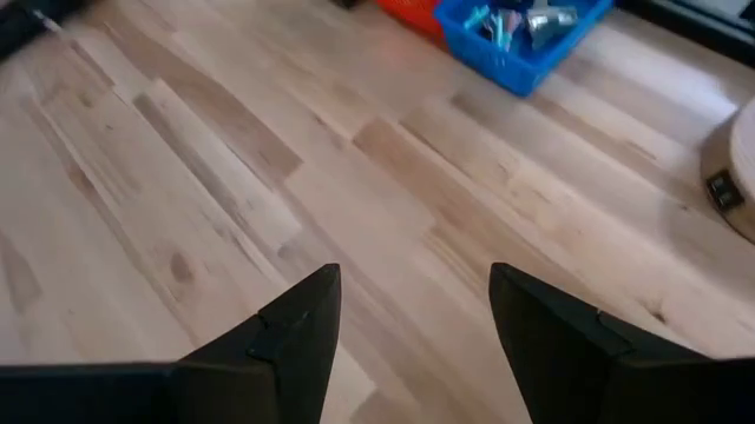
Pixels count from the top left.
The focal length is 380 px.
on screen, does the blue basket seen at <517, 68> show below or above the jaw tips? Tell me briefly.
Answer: In the image, the blue basket seen at <517, 68> is above the jaw tips.
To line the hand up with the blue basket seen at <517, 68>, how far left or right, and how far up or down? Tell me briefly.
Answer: Just 3.9 inches right and 2.2 inches up.
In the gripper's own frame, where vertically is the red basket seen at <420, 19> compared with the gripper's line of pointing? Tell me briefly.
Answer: A correction of 4.0 inches up.
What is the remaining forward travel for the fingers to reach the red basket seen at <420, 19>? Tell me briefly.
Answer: 12.8 inches.
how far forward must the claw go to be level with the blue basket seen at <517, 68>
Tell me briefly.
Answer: Approx. 9.5 inches.
